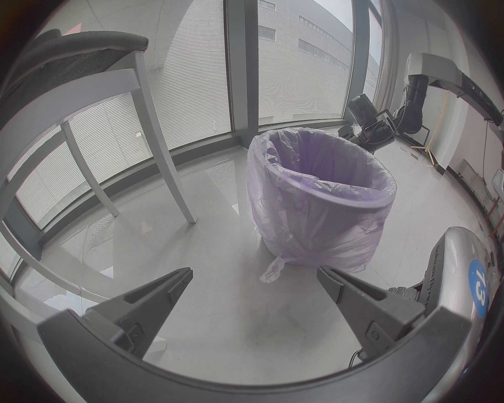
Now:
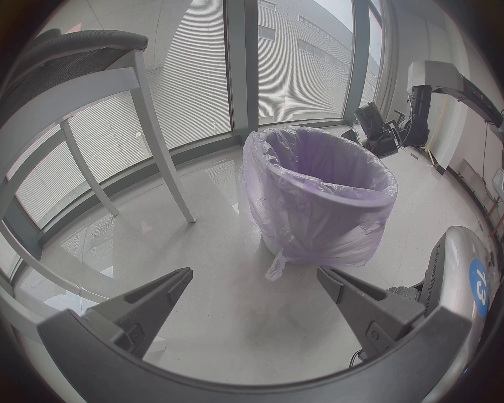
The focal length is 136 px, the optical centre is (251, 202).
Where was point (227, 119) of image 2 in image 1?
[228, 119]
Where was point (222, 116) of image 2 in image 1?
[222, 116]
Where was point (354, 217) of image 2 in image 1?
[352, 216]
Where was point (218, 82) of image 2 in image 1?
[219, 82]
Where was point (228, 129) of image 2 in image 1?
[229, 129]
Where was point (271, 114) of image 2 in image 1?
[271, 114]
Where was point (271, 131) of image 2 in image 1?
[273, 131]
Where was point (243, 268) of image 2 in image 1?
[244, 268]
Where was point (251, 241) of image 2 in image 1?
[251, 241]
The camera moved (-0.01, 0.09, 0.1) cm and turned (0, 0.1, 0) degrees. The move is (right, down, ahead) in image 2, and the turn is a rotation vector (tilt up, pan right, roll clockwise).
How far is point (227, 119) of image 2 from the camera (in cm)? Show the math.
Match in image 1: (228, 119)
Lens distortion: too large to triangulate
Depth by eye: about 67.0 cm
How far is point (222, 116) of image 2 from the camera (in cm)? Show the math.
Match in image 1: (222, 116)
Lens distortion: too large to triangulate
Depth by eye: about 64.4 cm
